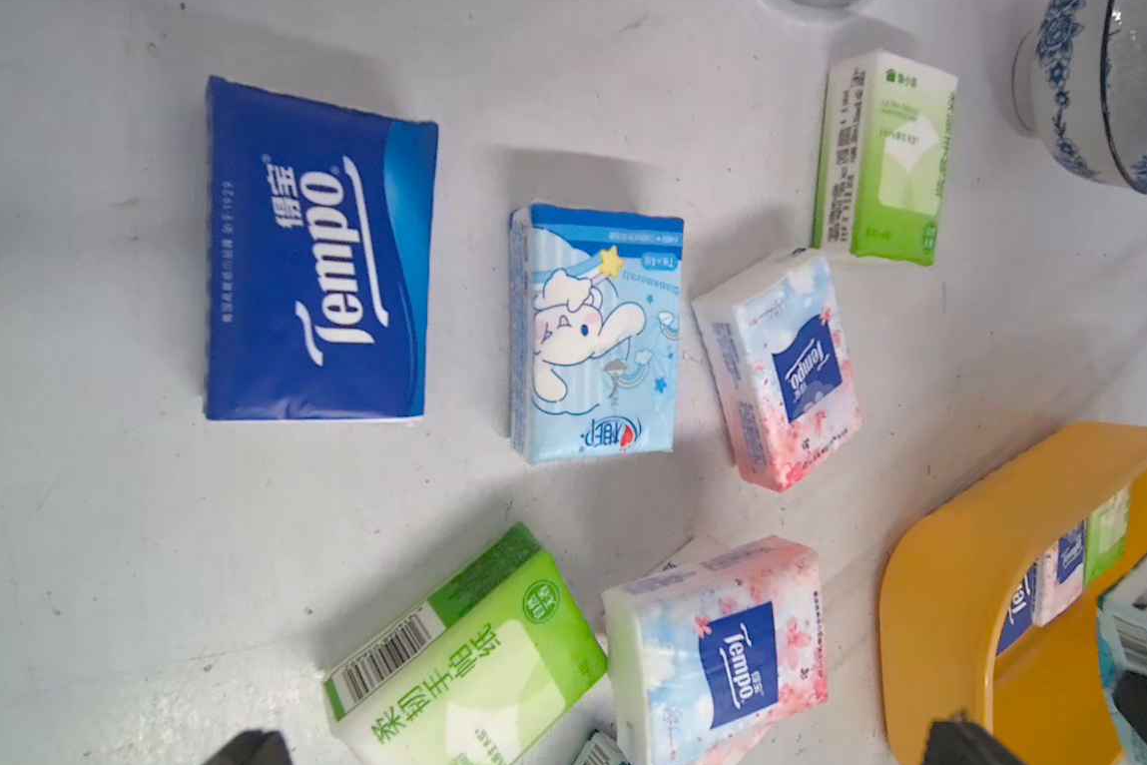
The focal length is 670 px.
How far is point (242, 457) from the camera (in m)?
0.18
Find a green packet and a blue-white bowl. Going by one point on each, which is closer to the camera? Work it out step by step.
Green packet: pixel (465, 679), depth ~ 19.6 cm
Blue-white bowl: pixel (1137, 113), depth ~ 34.6 cm
Comparison: 19.6 < 34.6
Closer to the camera: green packet
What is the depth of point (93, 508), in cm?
16.8
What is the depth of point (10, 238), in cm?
15.3
